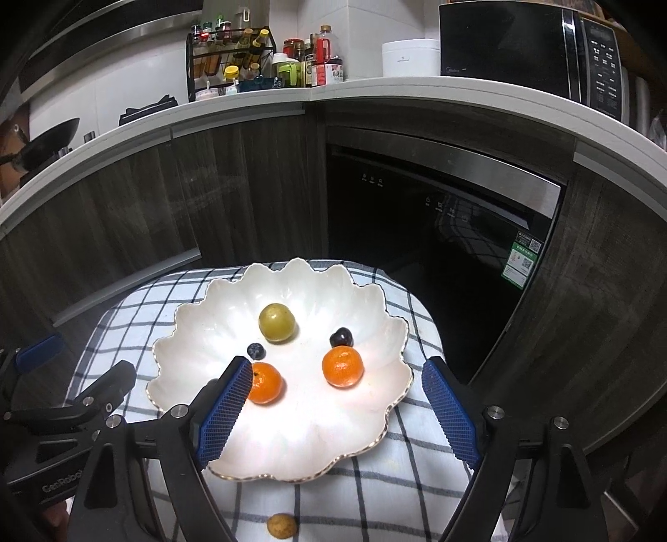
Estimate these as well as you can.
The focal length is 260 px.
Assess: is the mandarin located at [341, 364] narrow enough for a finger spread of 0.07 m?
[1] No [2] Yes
[2] Yes
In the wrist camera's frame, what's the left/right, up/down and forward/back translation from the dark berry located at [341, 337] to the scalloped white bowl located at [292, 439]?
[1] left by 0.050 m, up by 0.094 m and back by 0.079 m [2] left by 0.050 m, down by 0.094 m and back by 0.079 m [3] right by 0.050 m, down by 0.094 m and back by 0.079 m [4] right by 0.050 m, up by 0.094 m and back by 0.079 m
[2] left by 0.050 m, down by 0.094 m and back by 0.079 m
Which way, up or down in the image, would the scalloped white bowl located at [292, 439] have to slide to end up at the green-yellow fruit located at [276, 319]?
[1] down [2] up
[2] up
